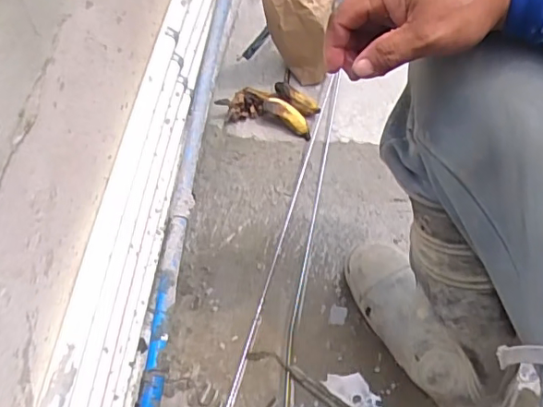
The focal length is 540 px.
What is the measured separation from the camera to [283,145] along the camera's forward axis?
93.4 centimetres

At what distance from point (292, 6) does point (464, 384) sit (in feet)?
1.982

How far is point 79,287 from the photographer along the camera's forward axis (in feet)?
1.800

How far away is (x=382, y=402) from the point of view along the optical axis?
28.52 inches

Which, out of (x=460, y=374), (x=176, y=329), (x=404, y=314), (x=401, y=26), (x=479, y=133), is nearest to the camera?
(x=401, y=26)

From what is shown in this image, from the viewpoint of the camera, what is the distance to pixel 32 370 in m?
0.483

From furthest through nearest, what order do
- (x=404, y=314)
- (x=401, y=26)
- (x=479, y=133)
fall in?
(x=404, y=314) > (x=479, y=133) > (x=401, y=26)

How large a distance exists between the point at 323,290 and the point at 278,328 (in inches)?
3.42

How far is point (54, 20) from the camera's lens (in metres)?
0.452

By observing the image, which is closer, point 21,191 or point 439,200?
point 21,191

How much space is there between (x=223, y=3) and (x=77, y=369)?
633 millimetres

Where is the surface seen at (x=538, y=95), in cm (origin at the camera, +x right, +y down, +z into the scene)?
(20.7, -8.3, 39.1)

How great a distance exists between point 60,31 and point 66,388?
30.6 centimetres

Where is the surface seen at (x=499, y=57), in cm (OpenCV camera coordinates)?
(18.2, -11.6, 40.4)

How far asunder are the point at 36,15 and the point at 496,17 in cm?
34.8

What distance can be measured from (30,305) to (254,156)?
513 mm

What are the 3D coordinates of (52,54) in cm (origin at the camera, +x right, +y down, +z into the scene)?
(-18.0, -12.4, 45.2)

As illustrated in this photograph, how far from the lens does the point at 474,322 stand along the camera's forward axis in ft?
1.844

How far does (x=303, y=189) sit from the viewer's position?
88.6 centimetres

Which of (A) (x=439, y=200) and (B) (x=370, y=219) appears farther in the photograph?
(B) (x=370, y=219)

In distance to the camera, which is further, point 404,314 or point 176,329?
point 176,329

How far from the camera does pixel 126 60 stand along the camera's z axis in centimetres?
61.6

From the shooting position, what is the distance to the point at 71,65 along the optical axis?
490 millimetres
